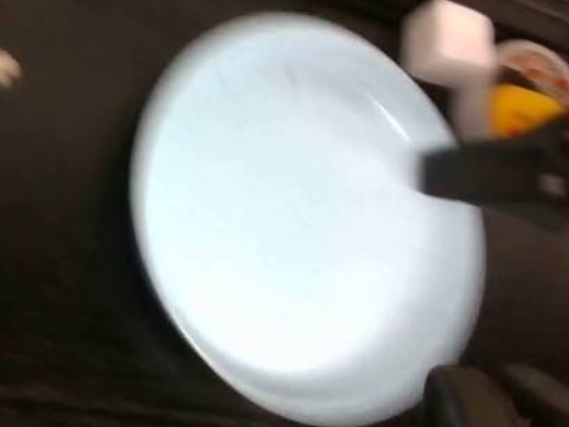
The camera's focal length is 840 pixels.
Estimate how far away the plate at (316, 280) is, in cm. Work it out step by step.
Real size ≈ 19.8 cm
Edges: (165, 77), (449, 361)
Size in pixels = √((449 − 165)² + (361 − 77)²) = 402 px
Distance from the camera = focal length × real size / size in pixels = 840 × 19.8 / 402 = 41.4 cm
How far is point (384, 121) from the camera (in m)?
0.450
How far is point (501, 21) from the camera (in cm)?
49.0
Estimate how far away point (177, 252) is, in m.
0.373
